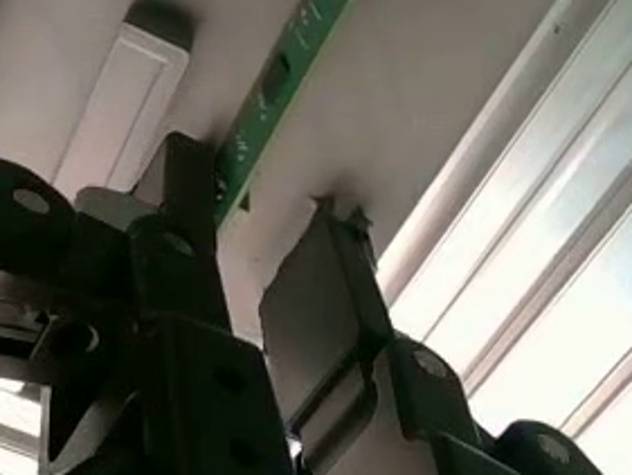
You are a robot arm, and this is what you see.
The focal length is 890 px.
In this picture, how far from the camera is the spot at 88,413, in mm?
I'd estimate 105 millimeters.
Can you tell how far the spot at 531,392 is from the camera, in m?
0.288 meters from the camera.
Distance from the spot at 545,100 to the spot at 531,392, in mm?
The distance is about 97 millimeters.
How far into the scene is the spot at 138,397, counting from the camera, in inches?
3.6 inches from the camera.
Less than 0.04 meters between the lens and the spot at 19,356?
Nope.
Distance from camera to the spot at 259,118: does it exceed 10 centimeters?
Yep.
